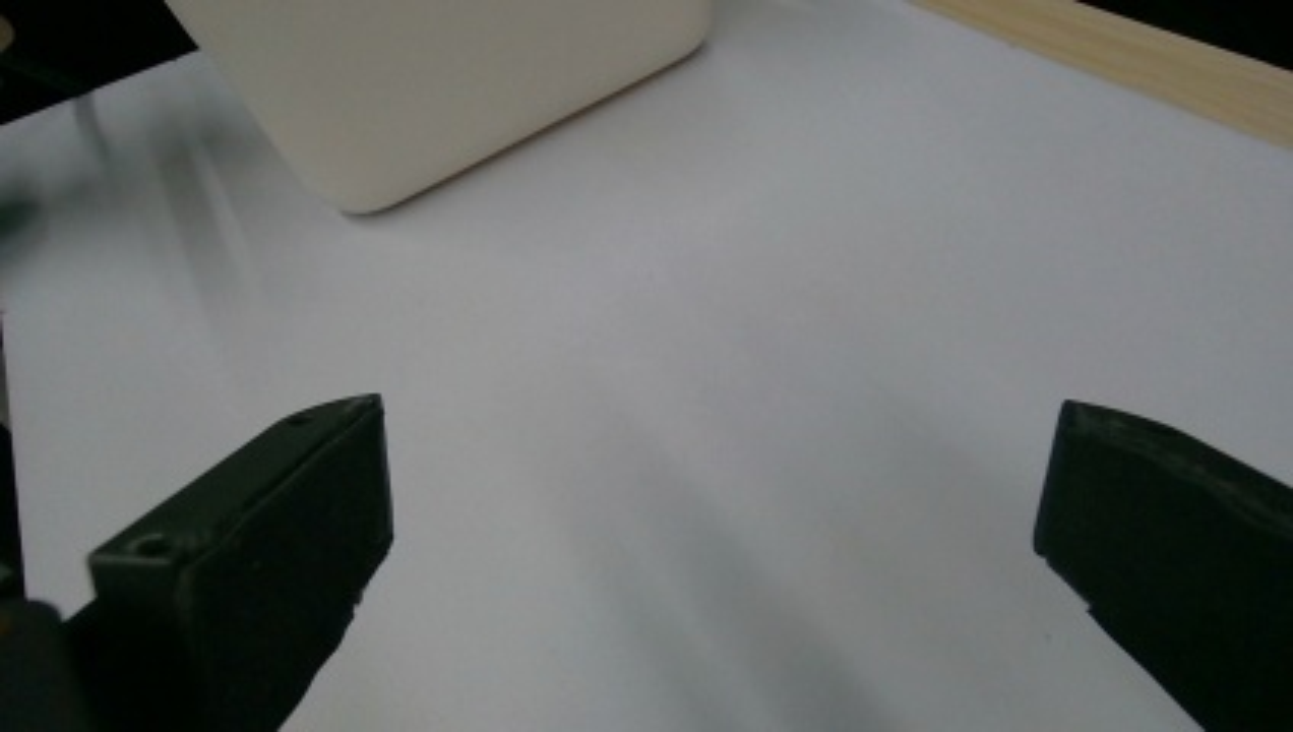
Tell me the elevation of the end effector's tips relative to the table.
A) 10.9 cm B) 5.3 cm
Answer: A
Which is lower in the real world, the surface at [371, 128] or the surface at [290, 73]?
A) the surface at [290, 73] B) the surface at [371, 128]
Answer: B
